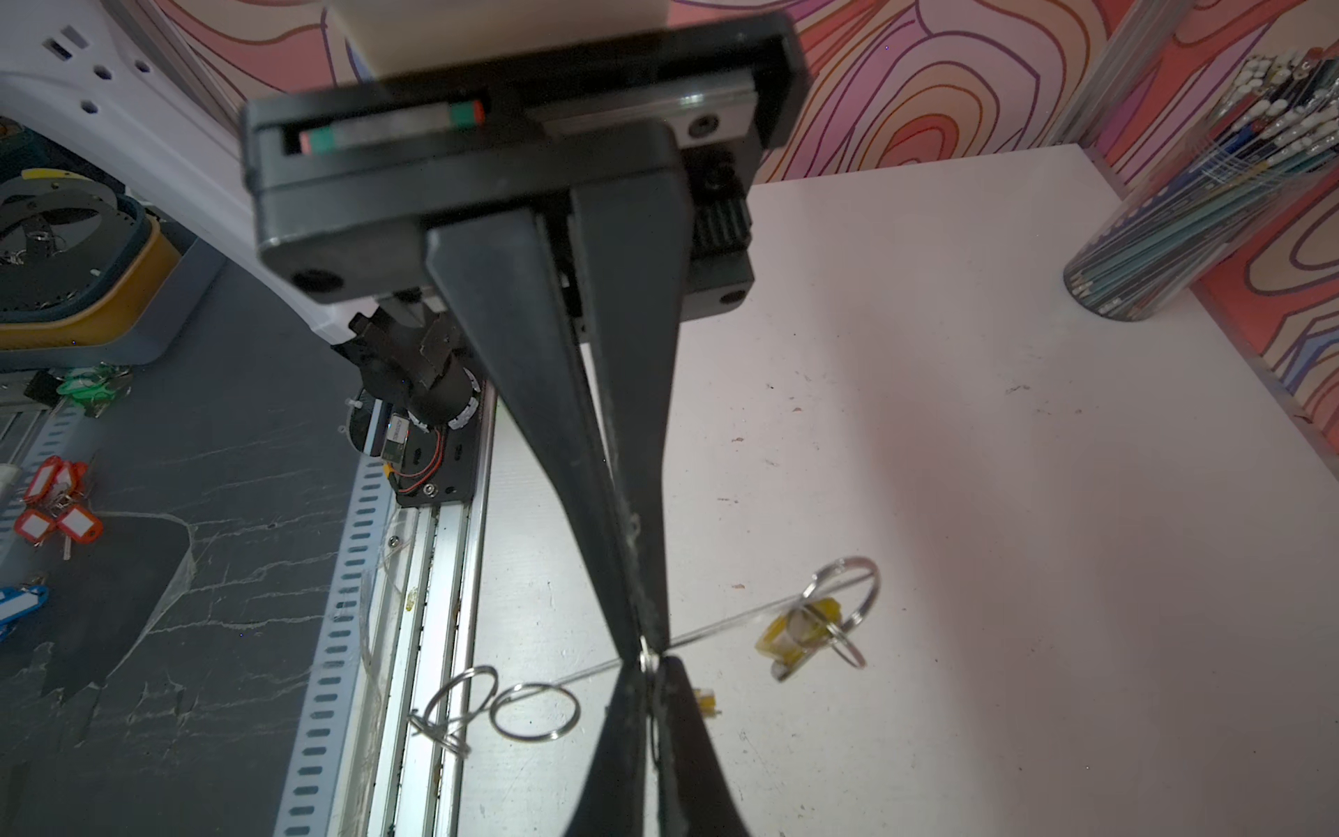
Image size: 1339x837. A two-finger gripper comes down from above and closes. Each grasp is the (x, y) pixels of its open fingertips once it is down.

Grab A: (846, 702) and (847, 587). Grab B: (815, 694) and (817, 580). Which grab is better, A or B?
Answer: B

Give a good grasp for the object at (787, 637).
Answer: [[773, 594], [823, 672]]

